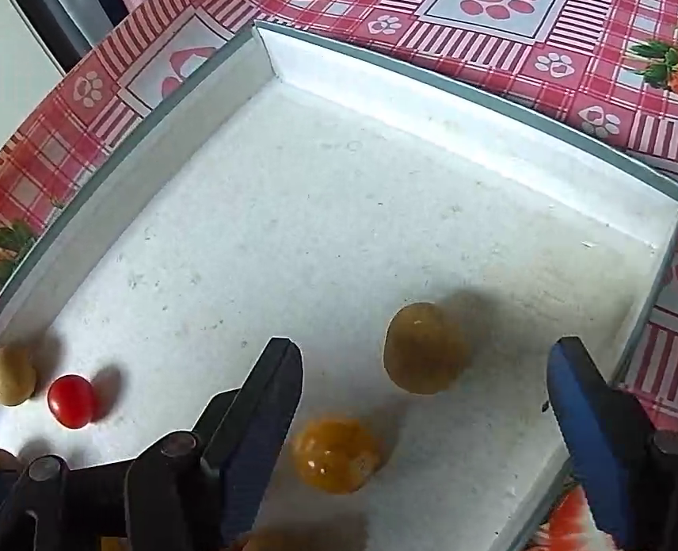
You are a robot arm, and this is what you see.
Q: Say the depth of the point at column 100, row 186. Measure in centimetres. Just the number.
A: 19.7
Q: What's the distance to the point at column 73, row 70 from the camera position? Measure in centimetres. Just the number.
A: 20.5
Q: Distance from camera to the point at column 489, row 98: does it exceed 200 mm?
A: Nope
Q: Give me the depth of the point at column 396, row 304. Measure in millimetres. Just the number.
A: 167
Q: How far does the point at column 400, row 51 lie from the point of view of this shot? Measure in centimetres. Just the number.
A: 23.0
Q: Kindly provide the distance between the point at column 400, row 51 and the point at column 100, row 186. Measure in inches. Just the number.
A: 6.3
